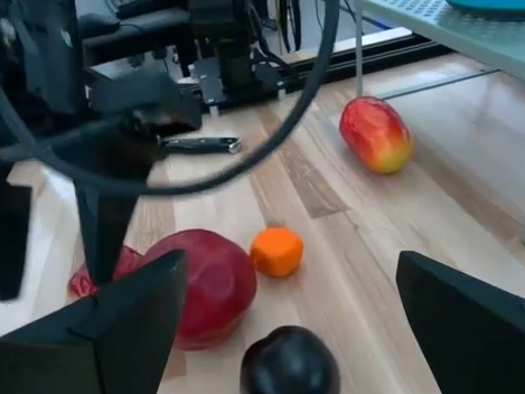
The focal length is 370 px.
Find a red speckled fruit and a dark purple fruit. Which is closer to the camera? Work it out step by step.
Red speckled fruit: pixel (219, 268), depth ≈ 23.2 cm
Dark purple fruit: pixel (289, 367), depth ≈ 19.7 cm
Depths: 19.7 < 23.2
Answer: dark purple fruit
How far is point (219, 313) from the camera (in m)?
0.227
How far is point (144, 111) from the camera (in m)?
0.161
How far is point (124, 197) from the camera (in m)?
0.191
